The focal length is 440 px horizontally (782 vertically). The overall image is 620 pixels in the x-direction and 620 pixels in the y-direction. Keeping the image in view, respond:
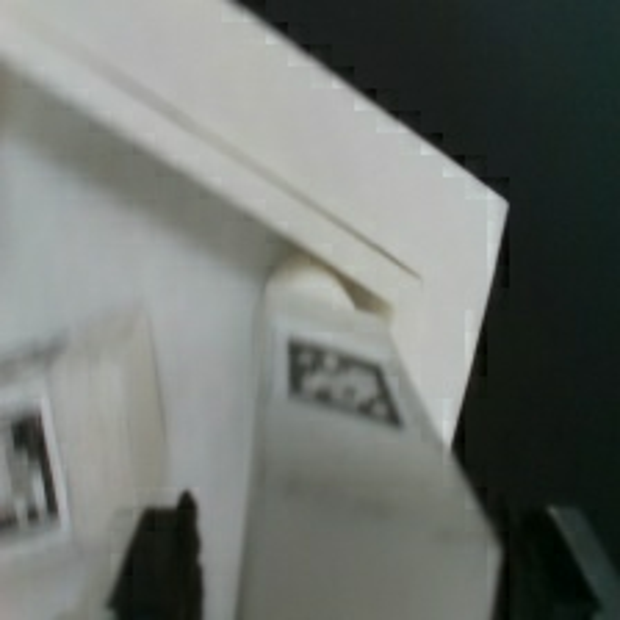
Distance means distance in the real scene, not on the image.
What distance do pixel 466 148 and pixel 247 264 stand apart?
0.256 feet

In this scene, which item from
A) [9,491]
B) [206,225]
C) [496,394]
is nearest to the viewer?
[9,491]

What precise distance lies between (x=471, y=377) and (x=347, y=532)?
0.373ft

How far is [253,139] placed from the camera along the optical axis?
11.3 cm

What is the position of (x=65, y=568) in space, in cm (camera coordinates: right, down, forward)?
(-8.3, 4.9, 14.6)

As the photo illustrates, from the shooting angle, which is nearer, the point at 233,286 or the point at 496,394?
the point at 233,286

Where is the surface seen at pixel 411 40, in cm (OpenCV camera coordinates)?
(3.2, -4.9, 14.4)

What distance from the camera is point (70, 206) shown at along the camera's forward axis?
0.436ft

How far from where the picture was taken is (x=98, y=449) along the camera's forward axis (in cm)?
11.3

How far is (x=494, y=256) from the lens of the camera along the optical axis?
0.415ft

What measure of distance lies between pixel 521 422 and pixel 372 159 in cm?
9.2

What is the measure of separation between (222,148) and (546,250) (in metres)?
0.118

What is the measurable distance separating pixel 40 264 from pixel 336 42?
0.100 meters

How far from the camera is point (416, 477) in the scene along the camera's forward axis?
67 millimetres

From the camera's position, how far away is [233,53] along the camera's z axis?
11.0 cm

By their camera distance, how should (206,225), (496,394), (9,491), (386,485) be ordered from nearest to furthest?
(386,485) → (9,491) → (206,225) → (496,394)

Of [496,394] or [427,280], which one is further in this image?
[496,394]

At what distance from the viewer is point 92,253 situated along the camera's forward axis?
0.444 ft

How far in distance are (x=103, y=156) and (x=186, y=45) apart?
41 mm

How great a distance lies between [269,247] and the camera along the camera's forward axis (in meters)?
0.142

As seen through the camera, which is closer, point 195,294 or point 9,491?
point 9,491

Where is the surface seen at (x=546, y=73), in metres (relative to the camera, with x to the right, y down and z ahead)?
(0.080, -0.045, 0.151)

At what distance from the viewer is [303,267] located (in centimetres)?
12.6
